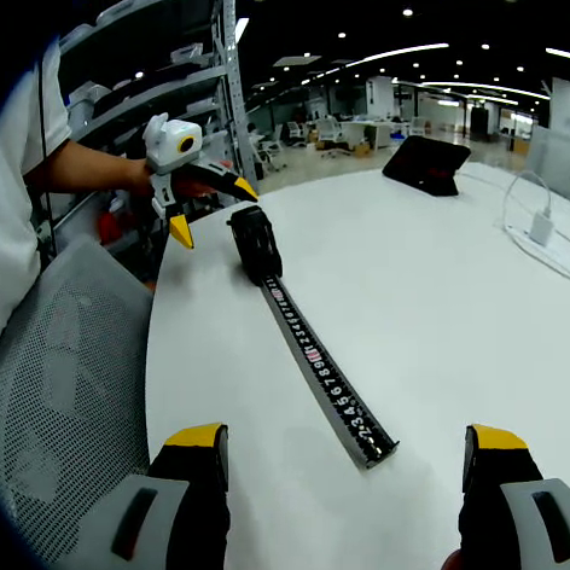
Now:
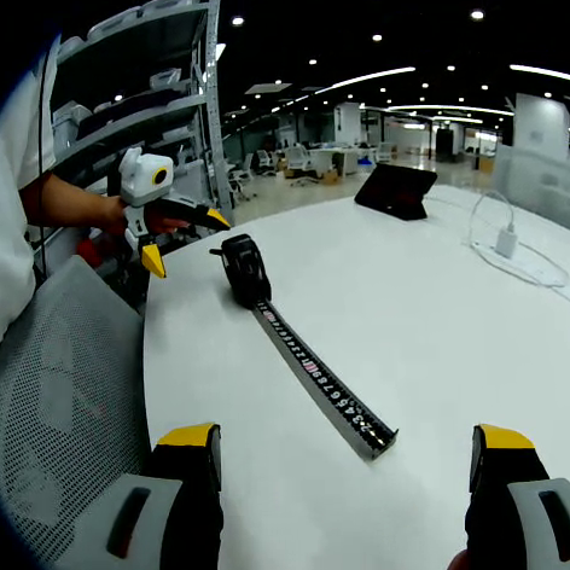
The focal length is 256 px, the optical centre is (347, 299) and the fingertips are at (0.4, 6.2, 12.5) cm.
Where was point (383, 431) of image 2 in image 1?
[383, 439]
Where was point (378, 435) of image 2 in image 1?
[377, 443]
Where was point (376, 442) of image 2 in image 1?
[373, 451]
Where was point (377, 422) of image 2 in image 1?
[377, 427]
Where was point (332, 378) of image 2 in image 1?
[335, 371]
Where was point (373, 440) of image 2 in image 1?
[371, 448]
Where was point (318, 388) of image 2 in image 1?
[318, 381]
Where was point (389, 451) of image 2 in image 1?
[386, 461]
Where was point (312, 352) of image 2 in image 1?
[317, 338]
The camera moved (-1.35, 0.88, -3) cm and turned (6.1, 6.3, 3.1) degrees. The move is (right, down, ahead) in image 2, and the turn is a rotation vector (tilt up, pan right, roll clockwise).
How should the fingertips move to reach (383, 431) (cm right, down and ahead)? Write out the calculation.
In image 1: (383, 439)
Lens distortion: noticeable, but triangulation still works here
With the camera's turn undone = (383, 439) rotated by (-6.1, -6.3, -3.1) degrees = (365, 473)
Parallax in y = 473 − 431 = 42 px
Pixels from centre = 473 − 299 = 174 px
Depth = (focal length × move down − pixels from centre × move ahead) / parallax = (256 × 0.88 − 174 × (-3)) / 42 = (225.28 − (-522)) / 42 = 747.28 / 42 = 17.8 cm
Right of the camera ≈ 2.8 cm
Down from the camera ≈ 10.2 cm
From the fingertips = (right, down, depth) − fingertips = (2.8, 10.2, 17.8) − (0.4, 6.2, 12.5) = (2.4, 4.0, 5.3) cm
Between the fingers? no
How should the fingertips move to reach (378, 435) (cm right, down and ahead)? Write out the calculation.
In image 1: (377, 443)
Lens distortion: noticeable, but triangulation still works here
With the camera's turn undone = (377, 443) rotated by (-6.1, -6.3, -3.1) degrees = (359, 479)
Parallax in y = 479 − 435 = 44 px
Pixels from centre = 479 − 299 = 180 px
Depth = (focal length × move down − pixels from centre × move ahead) / parallax = (256 × 0.88 − 180 × (-3)) / 44 = (225.28 − (-540)) / 44 = 765.28 / 44 = 17.4 cm
Right of the camera ≈ 2.4 cm
Down from the camera ≈ 10.3 cm
From the fingertips = (right, down, depth) − fingertips = (2.4, 10.3, 17.4) − (0.4, 6.2, 12.5) = (2.0, 4.1, 4.9) cm
Between the fingers? no
